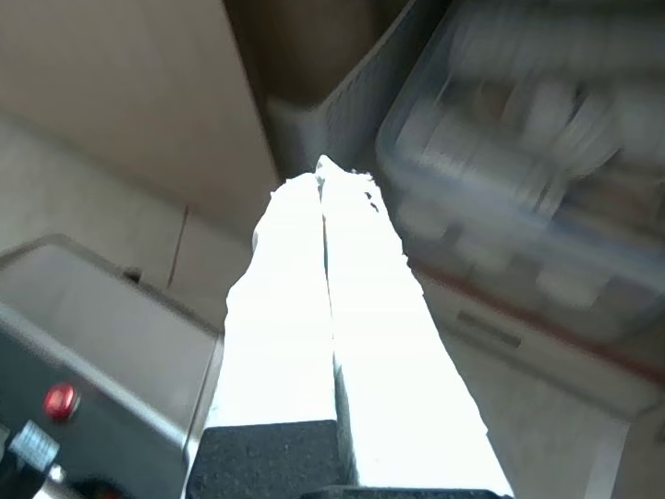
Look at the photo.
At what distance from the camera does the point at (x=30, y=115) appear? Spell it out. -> Eight hundred seventeen millimetres
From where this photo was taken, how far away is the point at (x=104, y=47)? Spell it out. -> Four hundred eighty-nine millimetres
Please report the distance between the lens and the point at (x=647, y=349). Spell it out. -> Six hundred thirty-three millimetres
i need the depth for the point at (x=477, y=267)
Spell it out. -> Six hundred forty-eight millimetres
